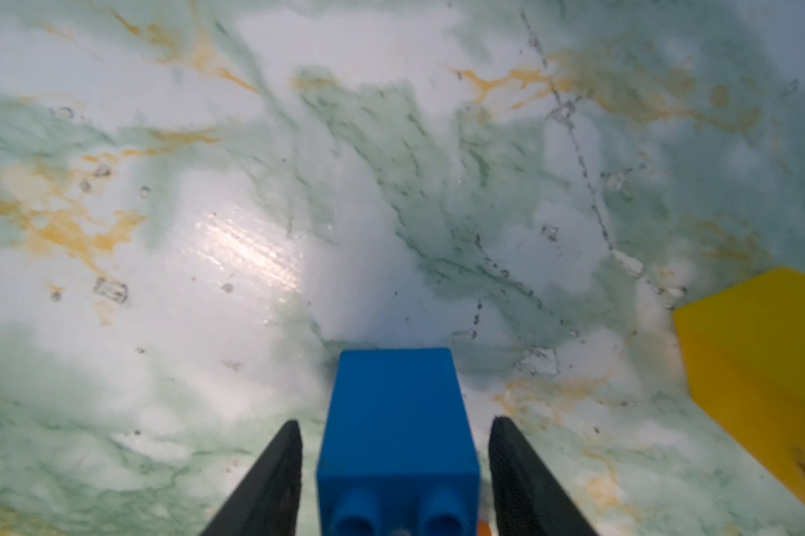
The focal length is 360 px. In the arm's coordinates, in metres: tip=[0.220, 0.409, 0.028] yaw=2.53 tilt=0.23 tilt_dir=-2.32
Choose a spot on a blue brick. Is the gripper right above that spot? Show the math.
Blue brick: pixel (396, 474)
Going straight down, the gripper lands at: (388, 441)
Gap right in the image ~ 0.001 m
Gap up in the image ~ 0.014 m (as if seen from straight overhead; perspective puts the point's pixel below the landing spot)
Image right, in the arm's axes = (cos(yaw), sin(yaw)) = (cos(2.53), sin(2.53)) = (-0.819, 0.574)
Image up, in the arm's axes = (-sin(yaw), cos(yaw)) = (-0.574, -0.819)
Move = gap right * image right + gap up * image up = 0.001 * (-0.819, 0.574) + 0.014 * (-0.574, -0.819) = (-0.009, -0.011) m
Goal = tip + move = (0.220, 0.409) + (-0.009, -0.011) = (0.211, 0.398) m
Distance to move = sqrt((-0.009)**2 + (-0.011)**2) = 0.014 m
Lined up (within 0.02 m)? 0.014 < 0.02, so yes
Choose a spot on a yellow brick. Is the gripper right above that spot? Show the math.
Yellow brick: pixel (783, 343)
Going straight down, the gripper lands at: (388, 441)
Gap right in the image ~ 0.091 m
Gap up in the image ~ 0.029 m
Image right, in the arm's axes = (cos(yaw), sin(yaw)) = (cos(2.53), sin(2.53)) = (-0.819, 0.574)
Image up, in the arm's axes = (-sin(yaw), cos(yaw)) = (-0.574, -0.819)
Move = gap right * image right + gap up * image up = 0.091 * (-0.819, 0.574) + 0.029 * (-0.574, -0.819) = (-0.091, 0.028) m
Goal = tip + move = (0.220, 0.409) + (-0.091, 0.028) = (0.129, 0.437) m
Distance to move = sqrt((-0.091)**2 + 0.028**2) = 0.095 m
Lined up (within 0.02 m)? 0.095 >= 0.02, so no
